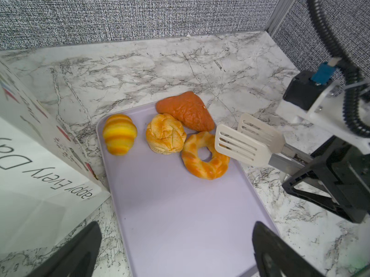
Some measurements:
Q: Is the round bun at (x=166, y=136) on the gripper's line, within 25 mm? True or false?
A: False.
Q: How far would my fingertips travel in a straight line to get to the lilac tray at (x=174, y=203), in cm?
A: 21.6 cm.
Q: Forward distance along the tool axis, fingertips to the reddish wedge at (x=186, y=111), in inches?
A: 11.1 in.
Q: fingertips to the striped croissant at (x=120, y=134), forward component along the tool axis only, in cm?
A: 22.0 cm.
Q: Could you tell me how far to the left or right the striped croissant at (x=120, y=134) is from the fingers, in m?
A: Left by 0.105 m.
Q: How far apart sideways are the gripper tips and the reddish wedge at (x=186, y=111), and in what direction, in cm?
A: Right by 3.0 cm.
